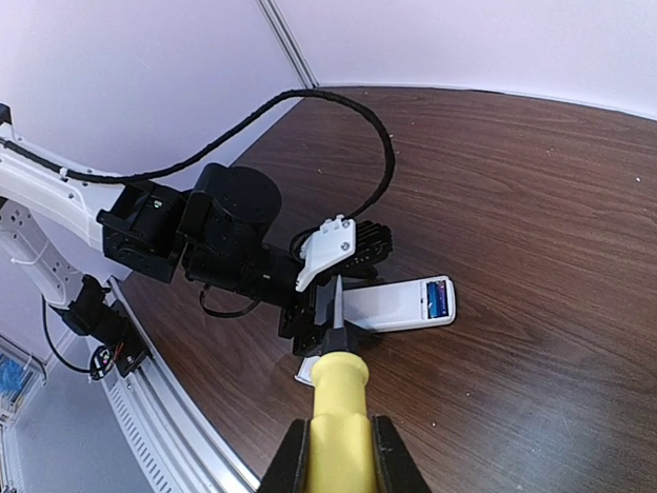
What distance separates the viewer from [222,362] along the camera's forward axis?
44.1 cm

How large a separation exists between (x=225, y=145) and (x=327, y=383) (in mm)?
803

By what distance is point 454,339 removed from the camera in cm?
33.9

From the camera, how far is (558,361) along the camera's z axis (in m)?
0.28

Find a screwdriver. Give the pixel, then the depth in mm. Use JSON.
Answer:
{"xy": [337, 386], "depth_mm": 97}

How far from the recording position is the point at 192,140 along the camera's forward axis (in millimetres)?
767

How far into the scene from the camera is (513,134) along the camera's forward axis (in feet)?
1.59

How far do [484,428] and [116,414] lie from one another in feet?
1.69

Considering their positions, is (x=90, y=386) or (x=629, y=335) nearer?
(x=629, y=335)

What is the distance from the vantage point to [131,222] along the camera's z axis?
277 mm

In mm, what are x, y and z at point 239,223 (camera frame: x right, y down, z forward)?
(-66, -17, 260)

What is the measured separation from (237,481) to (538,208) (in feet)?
1.56

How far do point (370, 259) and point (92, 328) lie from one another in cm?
47.2

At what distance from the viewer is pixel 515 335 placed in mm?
312

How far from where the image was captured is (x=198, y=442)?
0.38m

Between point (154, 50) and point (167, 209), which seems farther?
point (154, 50)

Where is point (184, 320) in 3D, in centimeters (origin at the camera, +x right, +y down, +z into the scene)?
(-22.6, 11.7, 52.5)

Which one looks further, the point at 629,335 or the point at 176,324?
the point at 176,324
